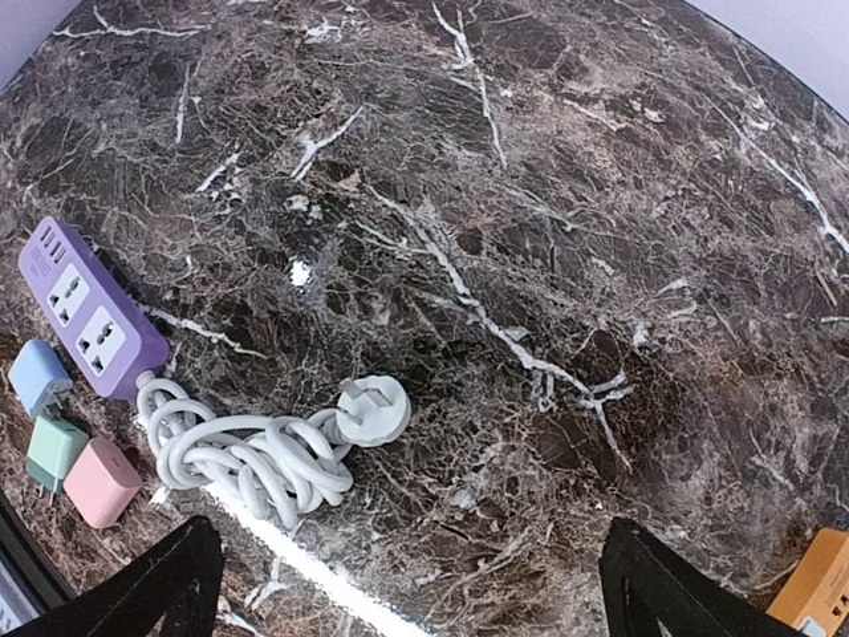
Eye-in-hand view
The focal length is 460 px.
Passing an item from the spot of the purple power strip to the spot of the white plug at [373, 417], which image direction does it move: left or right?

Right.

Which side of the purple power strip would you tap to send it toward the middle of the picture, right or left?

Left.

